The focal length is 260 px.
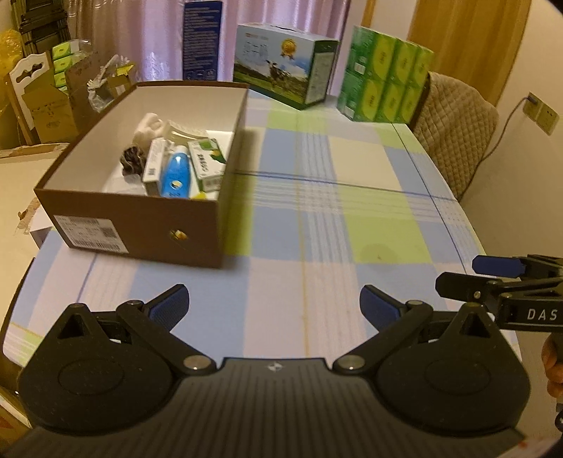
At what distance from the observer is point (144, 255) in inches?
11.85

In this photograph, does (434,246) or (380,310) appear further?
(434,246)

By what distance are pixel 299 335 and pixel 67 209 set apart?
12.48 inches

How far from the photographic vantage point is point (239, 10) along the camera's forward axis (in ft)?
3.479

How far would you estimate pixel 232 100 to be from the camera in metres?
0.453

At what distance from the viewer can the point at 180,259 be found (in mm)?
308

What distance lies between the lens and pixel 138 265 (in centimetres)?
31.7

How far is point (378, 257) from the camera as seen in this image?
0.386 m

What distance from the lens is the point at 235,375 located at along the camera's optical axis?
57 millimetres

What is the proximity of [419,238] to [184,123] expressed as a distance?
1.640 ft

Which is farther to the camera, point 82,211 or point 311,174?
point 311,174

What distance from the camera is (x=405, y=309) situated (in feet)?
0.297

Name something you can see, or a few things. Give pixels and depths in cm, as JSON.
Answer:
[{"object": "blue bottle", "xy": [178, 174], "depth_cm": 38.2}, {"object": "brown box", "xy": [148, 226], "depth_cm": 25.3}]

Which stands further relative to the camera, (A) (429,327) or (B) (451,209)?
(B) (451,209)

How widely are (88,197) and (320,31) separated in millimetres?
1466

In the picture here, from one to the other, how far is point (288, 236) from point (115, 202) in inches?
9.93

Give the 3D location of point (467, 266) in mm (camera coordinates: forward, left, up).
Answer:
(372, -331, -64)

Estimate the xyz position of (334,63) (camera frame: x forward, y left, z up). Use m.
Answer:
(0.594, -0.150, 0.445)
